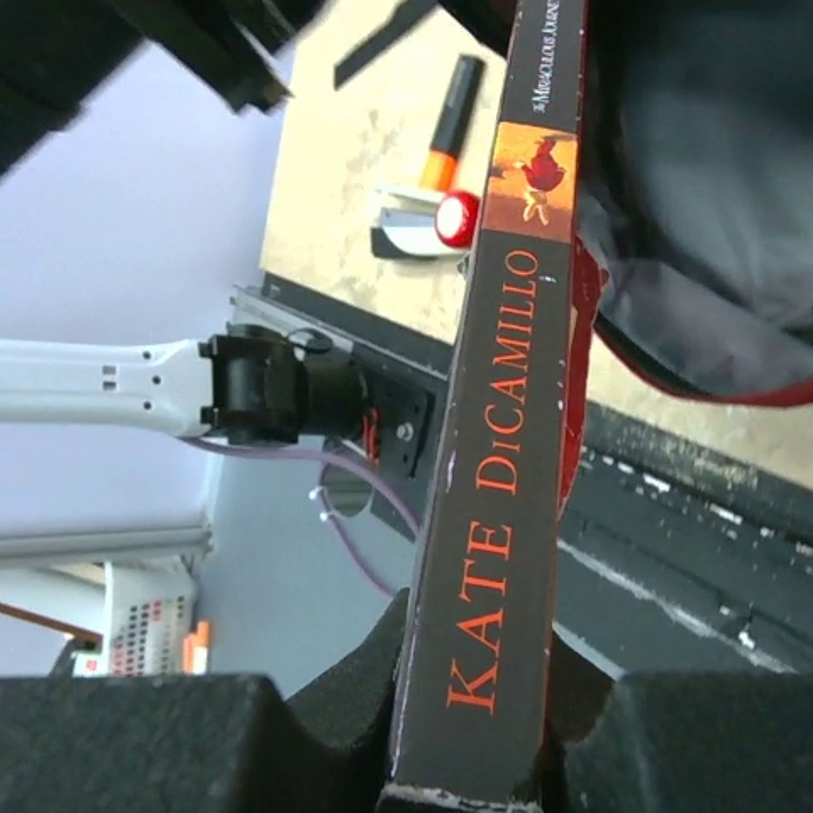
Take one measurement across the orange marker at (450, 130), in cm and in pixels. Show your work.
Real size ≈ 10.1 cm
Endpoints: (433, 191), (472, 55)
Size in the image = √((472 − 433)² + (191 − 55)²) = 141 px
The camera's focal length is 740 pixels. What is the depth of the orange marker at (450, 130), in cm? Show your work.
Distance = focal length × real size ÷ size in the image = 740 × 10.1 ÷ 141 = 53.0 cm
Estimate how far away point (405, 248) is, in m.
0.565
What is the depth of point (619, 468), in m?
0.438
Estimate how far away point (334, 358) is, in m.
0.652
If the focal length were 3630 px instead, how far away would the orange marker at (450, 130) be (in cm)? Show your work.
Distance = focal length × real size ÷ size in the image = 3630 × 10.1 ÷ 141 = 260.0 cm
